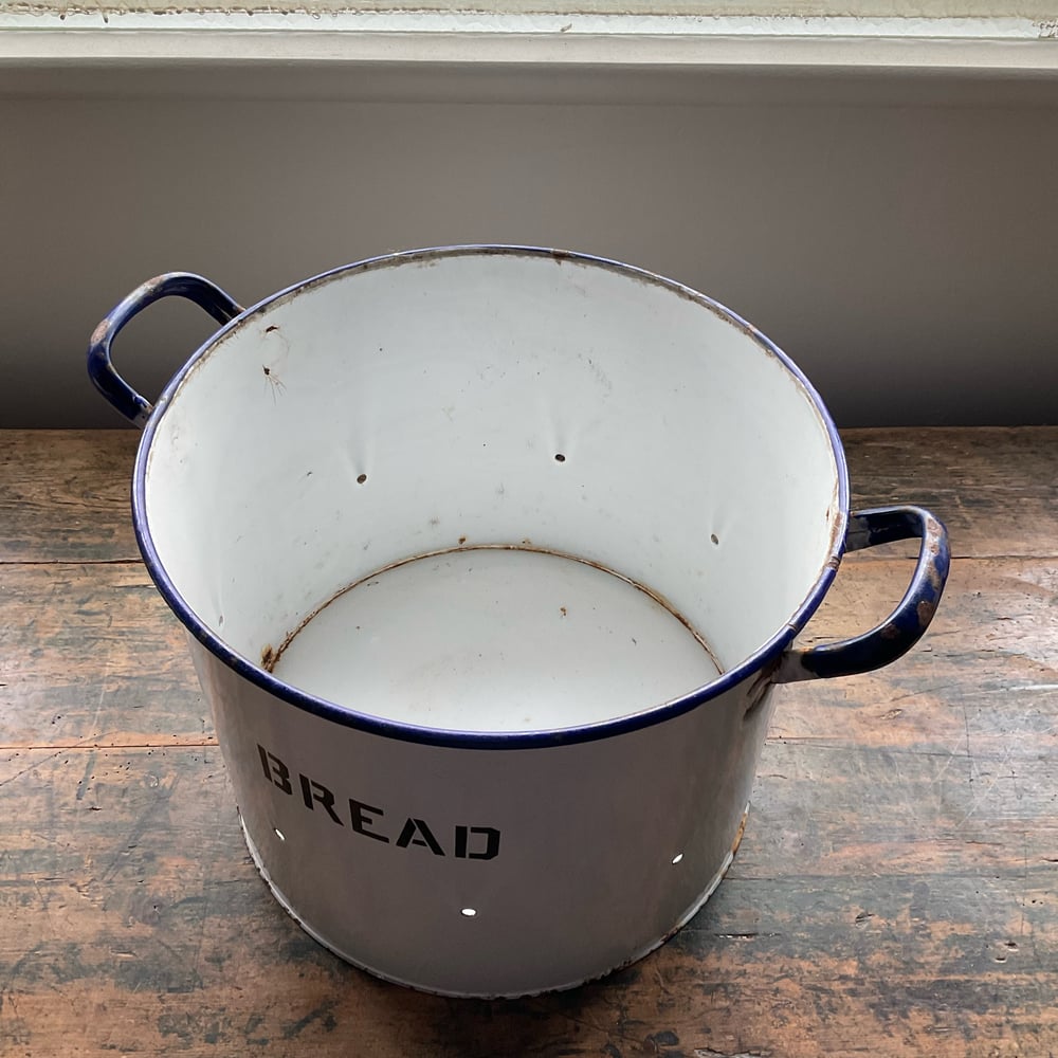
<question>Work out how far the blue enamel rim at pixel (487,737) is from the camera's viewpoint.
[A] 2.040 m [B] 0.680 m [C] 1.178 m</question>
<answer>B</answer>
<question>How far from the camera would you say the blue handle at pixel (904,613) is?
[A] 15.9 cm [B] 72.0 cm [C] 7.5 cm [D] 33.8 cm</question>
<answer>B</answer>
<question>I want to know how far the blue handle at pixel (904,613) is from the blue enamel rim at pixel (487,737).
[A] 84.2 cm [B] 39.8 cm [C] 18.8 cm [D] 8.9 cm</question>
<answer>C</answer>
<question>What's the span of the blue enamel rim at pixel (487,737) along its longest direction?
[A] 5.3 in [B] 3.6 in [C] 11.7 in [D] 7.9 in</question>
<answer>C</answer>
